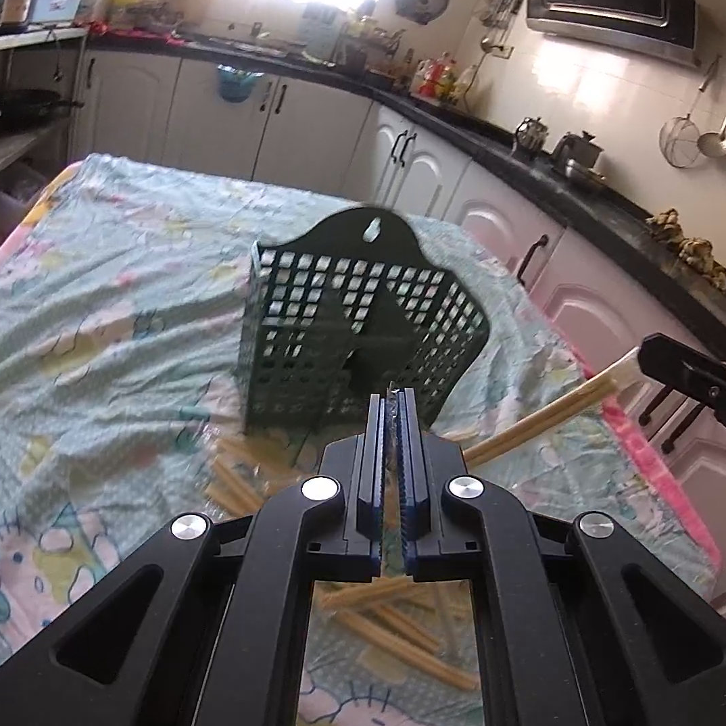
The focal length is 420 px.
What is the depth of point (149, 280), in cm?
38.4
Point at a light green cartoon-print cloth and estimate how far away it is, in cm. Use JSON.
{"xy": [71, 414], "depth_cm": 23.6}
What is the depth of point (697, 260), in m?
0.79
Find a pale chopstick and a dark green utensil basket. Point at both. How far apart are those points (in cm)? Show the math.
Pale chopstick: pixel (623, 371), depth: about 15.9 cm
Dark green utensil basket: pixel (364, 271), depth: about 33.0 cm
Gap across the image: about 13.3 cm
Depth gap = 33.0 - 15.9 = 17.1 cm
Distance = sqrt(gap across the image^2 + depth gap^2) = sqrt(13.3^2 + 17.1^2) = 21.7 cm
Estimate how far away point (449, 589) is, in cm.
23.6
